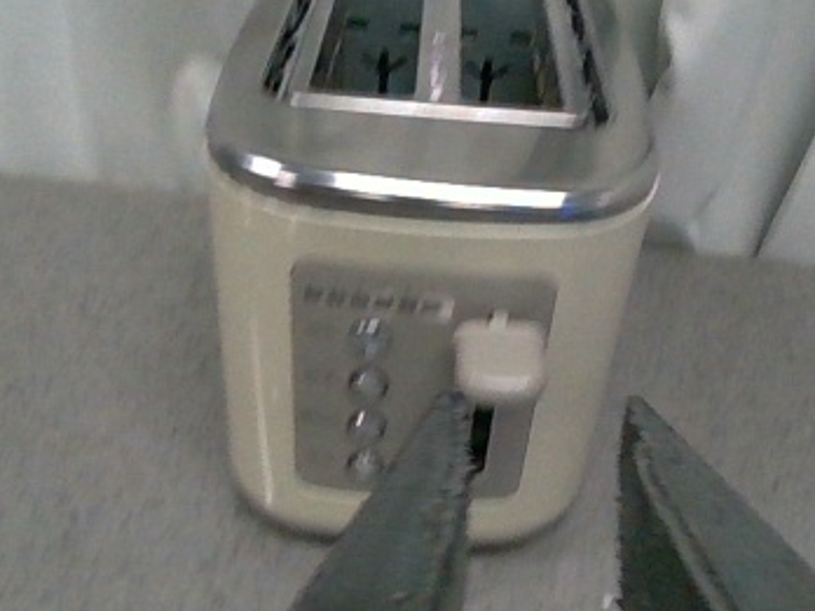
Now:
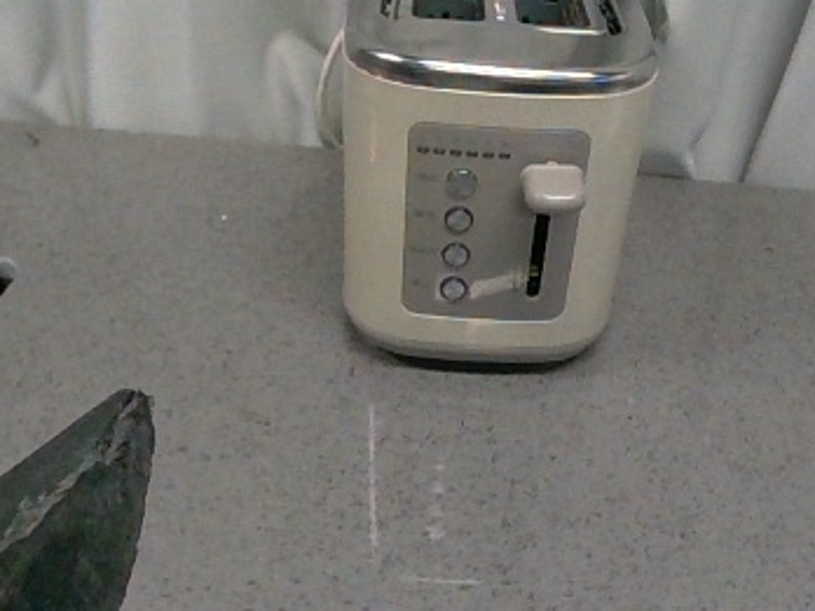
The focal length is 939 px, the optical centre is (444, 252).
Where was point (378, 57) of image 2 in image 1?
[248, 163]
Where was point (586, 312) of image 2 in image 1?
[550, 486]
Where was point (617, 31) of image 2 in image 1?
[602, 117]
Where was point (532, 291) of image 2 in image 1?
[474, 469]
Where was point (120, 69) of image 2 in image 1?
out of view
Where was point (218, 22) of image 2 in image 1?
[107, 46]
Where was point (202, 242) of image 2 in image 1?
[69, 338]
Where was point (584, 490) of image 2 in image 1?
out of view
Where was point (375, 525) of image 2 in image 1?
out of view
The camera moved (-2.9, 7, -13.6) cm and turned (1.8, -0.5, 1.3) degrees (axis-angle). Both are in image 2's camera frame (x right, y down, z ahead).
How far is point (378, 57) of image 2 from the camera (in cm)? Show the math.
Same point in image 1: (248, 163)
Lens distortion: small
Corrected for the turn = (248, 163) rotated by (-1.8, 0.5, -1.3) degrees = (255, 197)
Disparity in y = 197 - 57 = 140 px
Pixels from centre = 197 - 252 = -55 px
Depth = (focal length × move down - pixels from centre × move ahead) / disparity = (939 × 7 - (-55) × (-13.6)) / 140 = (6573 - 748) / 140 = 5825 / 140 = 41.6 cm
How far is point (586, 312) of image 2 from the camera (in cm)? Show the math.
Same point in image 1: (550, 486)
Lens distortion: small
Corrected for the turn = (550, 486) rotated by (-1.8, 0.5, -1.3) degrees = (565, 515)
Disparity in y = 515 - 312 = 203 px
Pixels from centre = 515 - 252 = 263 px
Depth = (focal length × move down - pixels from centre × move ahead) / disparity = (939 × 7 - 263 × (-13.6)) / 203 = (6573 - (-3576.8)) / 203 = 10149.8 / 203 = 50.0 cm
